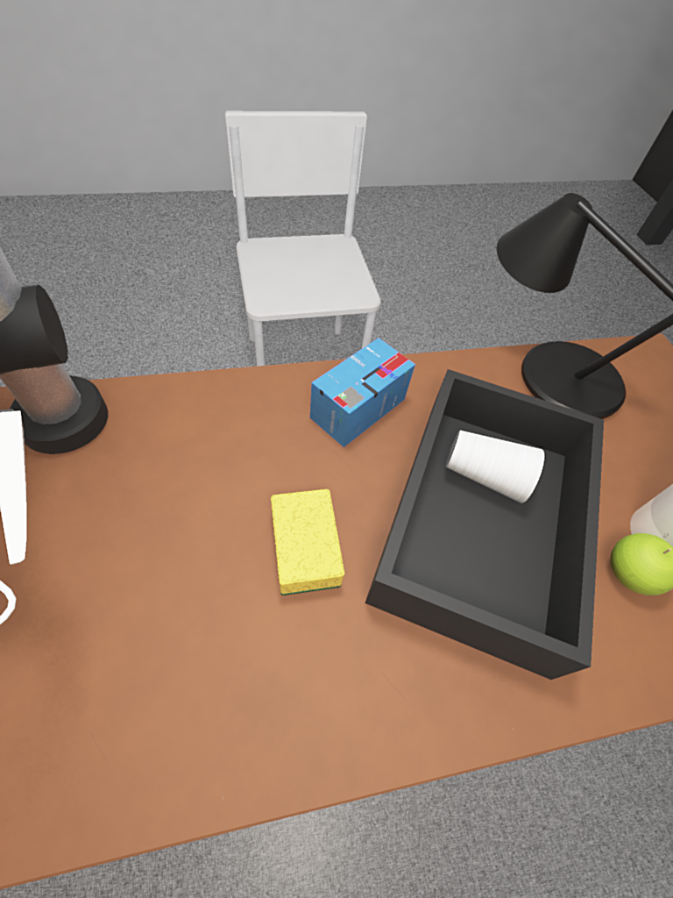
At what distance from the camera does the spot at pixel (336, 378) appear in inches? Digits only. Answer: 22.6
Which is farther out, the sponge at (306, 542) or the box at (360, 391)? Answer: box
What's farther from the viewpoint: the spot at pixel (439, 294) or the spot at pixel (512, 529)? Answer: spot at pixel (439, 294)
Depth estimate for the cup at (497, 464), please. [inches] Digits only. Answer: 21.0
